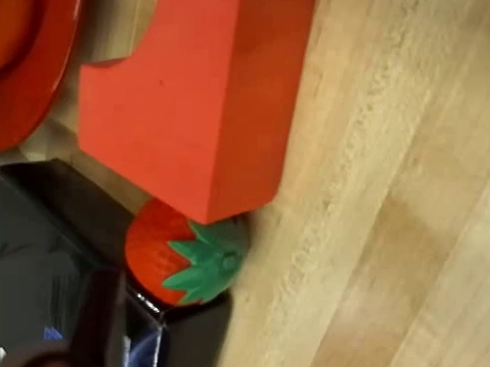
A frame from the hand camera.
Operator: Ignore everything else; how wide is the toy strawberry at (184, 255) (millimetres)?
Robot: Just about 45 millimetres.
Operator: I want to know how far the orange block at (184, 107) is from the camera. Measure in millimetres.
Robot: Around 243 millimetres.
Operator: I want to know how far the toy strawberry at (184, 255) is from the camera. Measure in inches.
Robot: It's about 10.4 inches away.
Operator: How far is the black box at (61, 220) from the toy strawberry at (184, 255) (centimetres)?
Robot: Best guess: 9.0 centimetres.
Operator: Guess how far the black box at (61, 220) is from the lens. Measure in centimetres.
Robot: Looks like 33.3 centimetres.
